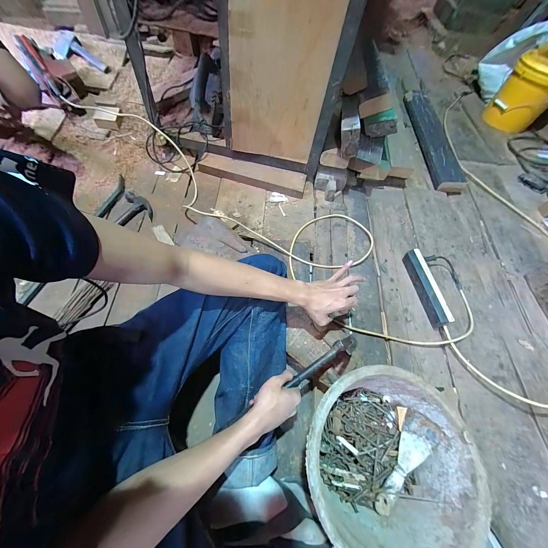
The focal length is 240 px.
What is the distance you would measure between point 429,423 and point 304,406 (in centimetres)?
25.8

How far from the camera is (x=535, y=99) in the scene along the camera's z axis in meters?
1.106

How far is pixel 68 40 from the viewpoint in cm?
105.2

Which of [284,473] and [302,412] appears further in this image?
[302,412]

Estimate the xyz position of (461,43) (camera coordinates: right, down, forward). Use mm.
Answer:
(1261, -1554, 1607)

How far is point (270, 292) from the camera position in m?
0.467

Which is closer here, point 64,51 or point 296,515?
point 296,515

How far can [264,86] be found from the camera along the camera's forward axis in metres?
0.689

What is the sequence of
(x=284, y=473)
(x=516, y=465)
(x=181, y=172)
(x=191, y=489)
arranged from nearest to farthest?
(x=191, y=489)
(x=284, y=473)
(x=516, y=465)
(x=181, y=172)

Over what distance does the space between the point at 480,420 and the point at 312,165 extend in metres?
0.891

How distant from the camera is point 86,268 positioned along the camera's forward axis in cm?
26.1

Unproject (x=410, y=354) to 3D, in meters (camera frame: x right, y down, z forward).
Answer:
(0.379, 0.223, 0.665)

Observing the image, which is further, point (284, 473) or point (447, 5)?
point (447, 5)

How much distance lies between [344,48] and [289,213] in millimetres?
447

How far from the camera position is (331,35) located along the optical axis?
0.567 meters

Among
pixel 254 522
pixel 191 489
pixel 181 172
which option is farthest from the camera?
pixel 181 172

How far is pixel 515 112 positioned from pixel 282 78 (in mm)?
1295

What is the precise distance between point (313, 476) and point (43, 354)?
0.385 m

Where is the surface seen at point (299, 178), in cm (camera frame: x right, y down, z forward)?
(9.5, -35.3, 88.4)

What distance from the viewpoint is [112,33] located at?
1.139m

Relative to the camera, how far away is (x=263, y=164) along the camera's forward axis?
2.934ft

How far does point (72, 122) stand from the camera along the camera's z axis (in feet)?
3.067

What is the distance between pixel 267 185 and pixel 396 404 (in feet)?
2.524
